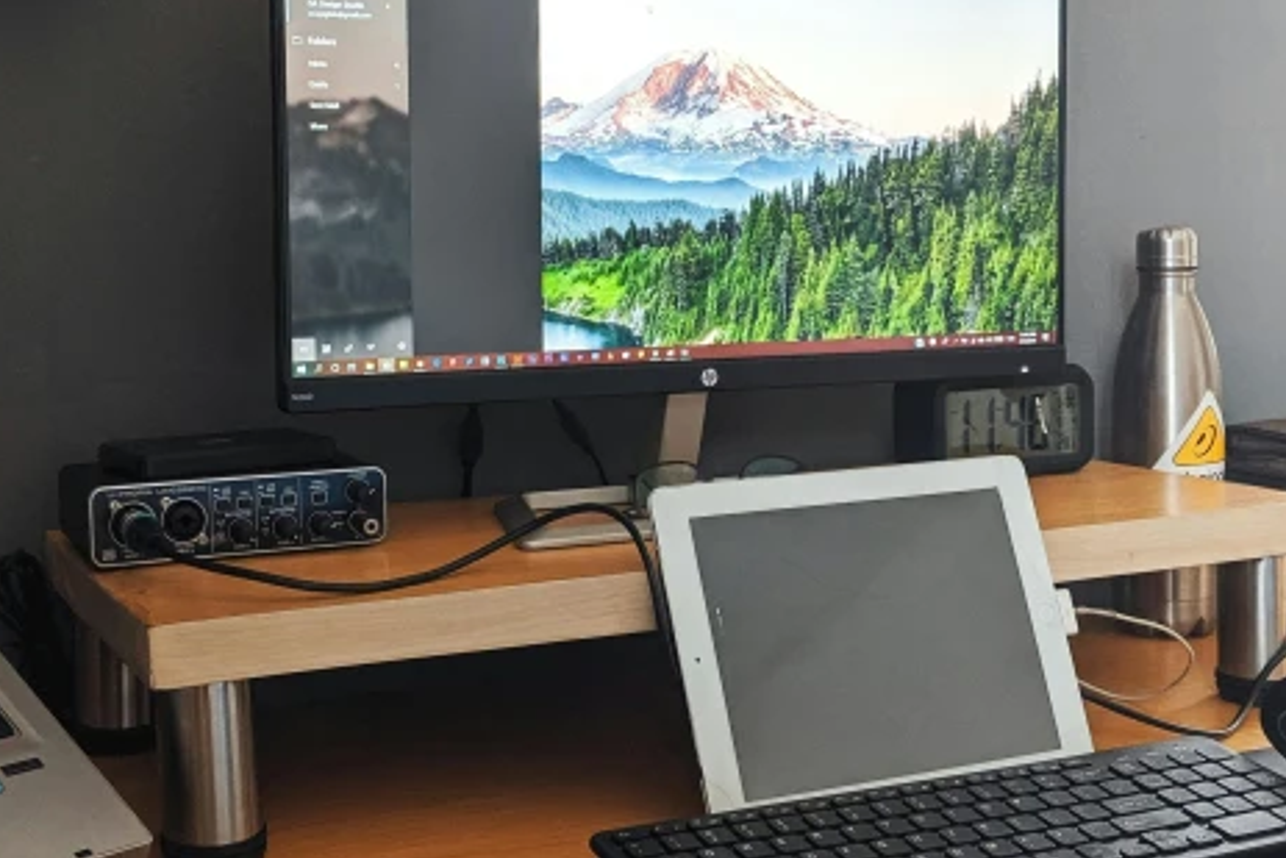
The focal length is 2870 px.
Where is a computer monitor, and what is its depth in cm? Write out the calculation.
Location: (659, 120)
Edge pixels: (281, 115), (1059, 131)
Span in pixels = √((1059 − 281)² + (131 − 115)²) = 778 px
Real span ≈ 46.3 cm
Depth = focal length × real span / span in pixels = 2870 × 46.3 / 778 = 170.8 cm
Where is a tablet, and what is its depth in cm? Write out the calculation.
Location: (865, 626)
Edge pixels: (676, 620), (1065, 637)
Span in pixels = √((1065 − 676)² + (637 − 620)²) = 389 px
Real span ≈ 21.5 cm
Depth = focal length × real span / span in pixels = 2870 × 21.5 / 389 = 158.6 cm
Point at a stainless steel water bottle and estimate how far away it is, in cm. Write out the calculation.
Location: (1170, 412)
Edge pixels: (1165, 229), (1181, 634)
Span in pixels = √((1181 − 1165)² + (634 − 229)²) = 405 px
Real span ≈ 28.9 cm
Depth = focal length × real span / span in pixels = 2870 × 28.9 / 405 = 204.8 cm
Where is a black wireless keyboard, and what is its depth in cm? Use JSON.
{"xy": [965, 848], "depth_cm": 144.3}
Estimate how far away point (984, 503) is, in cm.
165.9
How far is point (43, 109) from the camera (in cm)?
173.7
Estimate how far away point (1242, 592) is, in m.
1.767
